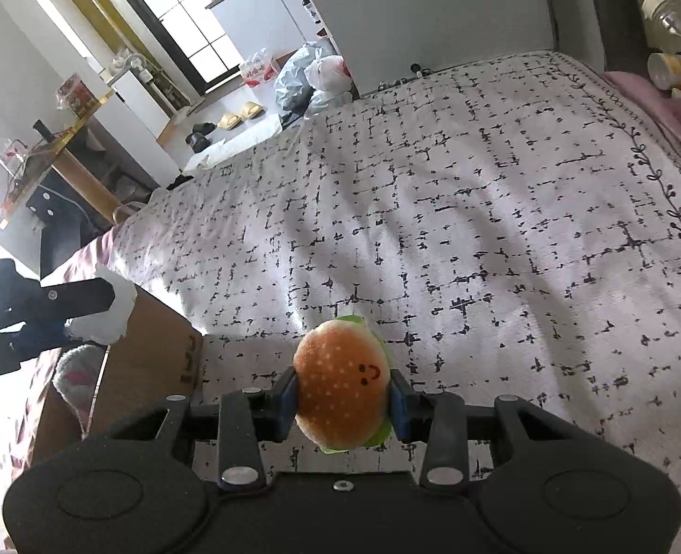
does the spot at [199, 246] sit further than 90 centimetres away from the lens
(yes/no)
no
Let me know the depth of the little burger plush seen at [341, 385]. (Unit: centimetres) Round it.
~11 centimetres
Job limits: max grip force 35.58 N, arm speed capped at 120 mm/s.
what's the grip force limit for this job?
35.58 N
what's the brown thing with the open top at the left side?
It's an open cardboard box with something fuzzy inside.
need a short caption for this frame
Gripper holding a burger toy over a bed
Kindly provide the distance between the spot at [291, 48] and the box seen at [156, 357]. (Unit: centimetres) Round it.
~241 centimetres
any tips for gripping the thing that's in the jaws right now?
It looks soft, so squeeze gently and just enough that it doesn't slip.
